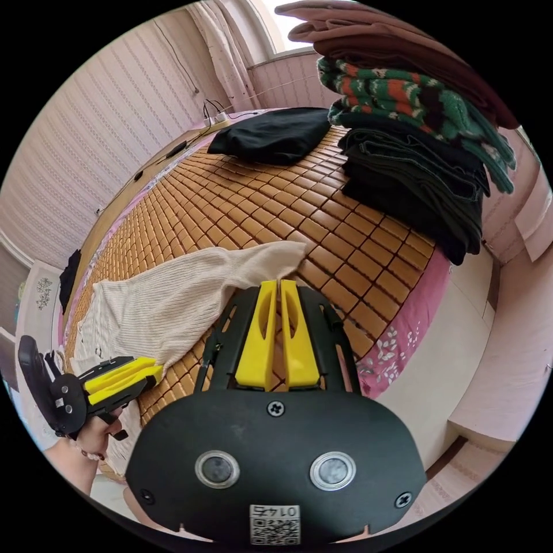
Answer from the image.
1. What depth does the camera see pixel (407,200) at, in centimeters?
about 18.4 centimeters
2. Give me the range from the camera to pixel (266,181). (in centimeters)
about 31.9 centimeters
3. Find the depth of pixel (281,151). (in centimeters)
about 31.4 centimeters
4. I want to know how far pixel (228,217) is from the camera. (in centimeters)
about 30.2 centimeters
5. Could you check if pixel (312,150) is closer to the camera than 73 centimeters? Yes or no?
yes
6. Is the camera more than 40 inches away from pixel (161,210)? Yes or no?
no
